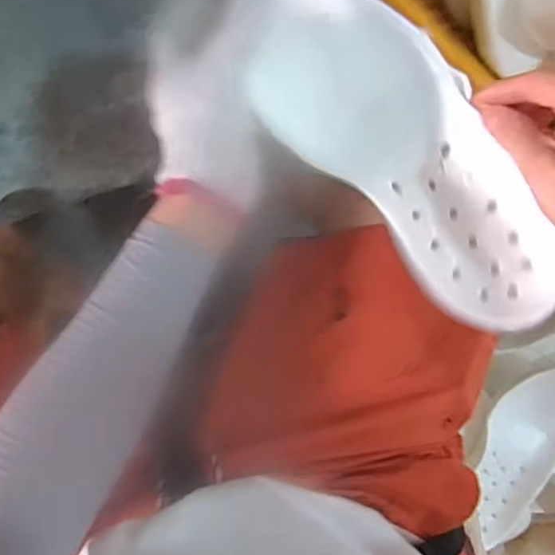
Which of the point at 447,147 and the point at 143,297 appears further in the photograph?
the point at 447,147

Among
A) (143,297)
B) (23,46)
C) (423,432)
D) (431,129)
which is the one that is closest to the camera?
(143,297)

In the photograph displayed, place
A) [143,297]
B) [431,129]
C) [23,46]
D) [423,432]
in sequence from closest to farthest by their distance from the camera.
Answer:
[143,297] → [431,129] → [423,432] → [23,46]

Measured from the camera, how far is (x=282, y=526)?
1.333 feet

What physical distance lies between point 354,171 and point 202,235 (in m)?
0.121

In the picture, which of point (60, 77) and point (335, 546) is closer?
point (335, 546)

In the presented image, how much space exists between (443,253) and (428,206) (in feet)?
0.111

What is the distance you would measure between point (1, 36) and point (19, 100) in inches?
2.78

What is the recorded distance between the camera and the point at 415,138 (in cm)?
42.8

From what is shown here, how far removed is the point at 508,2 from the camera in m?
0.662

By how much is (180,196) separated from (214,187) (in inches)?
0.84

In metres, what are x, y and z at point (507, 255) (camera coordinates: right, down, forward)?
(0.158, -0.015, 0.430)

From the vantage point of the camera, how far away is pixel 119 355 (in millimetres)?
371

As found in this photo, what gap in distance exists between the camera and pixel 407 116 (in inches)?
16.71

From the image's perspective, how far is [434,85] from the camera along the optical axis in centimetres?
42.1

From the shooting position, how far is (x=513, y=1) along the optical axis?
660 millimetres

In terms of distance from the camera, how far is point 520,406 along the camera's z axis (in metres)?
0.802

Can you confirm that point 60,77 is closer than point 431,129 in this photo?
No

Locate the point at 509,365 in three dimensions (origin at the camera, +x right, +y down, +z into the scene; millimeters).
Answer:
(328, 124, 882)

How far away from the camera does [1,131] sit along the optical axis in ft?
2.125

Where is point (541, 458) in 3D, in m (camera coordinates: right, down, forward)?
(0.352, 0.242, 0.834)

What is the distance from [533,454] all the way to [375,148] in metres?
0.585

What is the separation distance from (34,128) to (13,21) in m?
0.119
